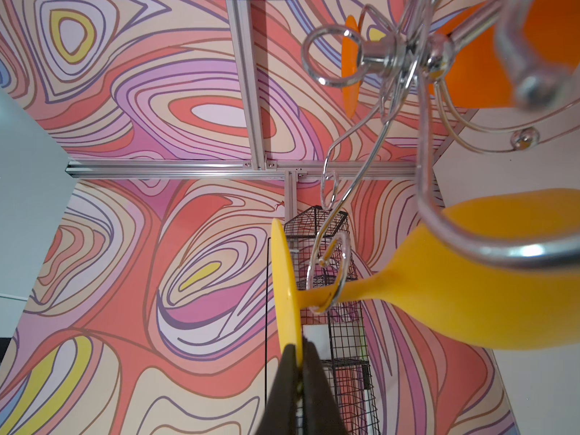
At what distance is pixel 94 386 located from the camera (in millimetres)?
469

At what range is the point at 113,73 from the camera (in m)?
0.465

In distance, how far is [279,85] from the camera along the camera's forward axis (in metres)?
0.485

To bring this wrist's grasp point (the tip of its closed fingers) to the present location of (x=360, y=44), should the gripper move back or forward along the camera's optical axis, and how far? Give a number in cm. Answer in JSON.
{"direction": "forward", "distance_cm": 3.0}

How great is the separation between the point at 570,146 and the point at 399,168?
1.179ft

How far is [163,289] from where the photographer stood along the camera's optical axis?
0.546 m

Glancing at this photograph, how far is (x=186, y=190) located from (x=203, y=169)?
0.227 feet

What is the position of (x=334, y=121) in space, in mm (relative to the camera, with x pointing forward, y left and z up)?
(558, -102, 206)

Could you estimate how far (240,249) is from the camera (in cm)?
58.8

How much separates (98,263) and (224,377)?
37.6 centimetres

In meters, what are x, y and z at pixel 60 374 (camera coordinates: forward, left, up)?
(0.476, 0.437, -0.282)

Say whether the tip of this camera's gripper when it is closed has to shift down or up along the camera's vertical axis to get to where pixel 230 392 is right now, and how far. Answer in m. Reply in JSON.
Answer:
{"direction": "down", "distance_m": 0.262}

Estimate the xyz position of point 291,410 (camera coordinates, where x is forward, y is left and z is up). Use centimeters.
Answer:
(6.2, 0.0, -4.6)

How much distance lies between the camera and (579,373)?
1.019 ft

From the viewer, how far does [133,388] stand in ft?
1.538

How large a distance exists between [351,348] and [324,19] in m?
0.492

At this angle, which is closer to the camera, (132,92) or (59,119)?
(132,92)

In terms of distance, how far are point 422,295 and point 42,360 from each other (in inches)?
27.44

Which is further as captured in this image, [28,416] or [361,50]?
[28,416]

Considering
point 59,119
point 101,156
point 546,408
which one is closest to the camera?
point 546,408

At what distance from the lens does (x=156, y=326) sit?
1.689 ft

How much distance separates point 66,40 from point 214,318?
0.535 m

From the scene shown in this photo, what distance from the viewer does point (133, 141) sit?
60.4cm

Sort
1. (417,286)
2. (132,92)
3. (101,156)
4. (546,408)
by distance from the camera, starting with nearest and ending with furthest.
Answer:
(417,286) → (546,408) → (132,92) → (101,156)

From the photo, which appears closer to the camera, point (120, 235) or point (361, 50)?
point (361, 50)

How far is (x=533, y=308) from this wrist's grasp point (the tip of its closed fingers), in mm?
105

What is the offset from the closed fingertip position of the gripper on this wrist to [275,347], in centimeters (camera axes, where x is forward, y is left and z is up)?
(40.2, 3.1, -19.7)
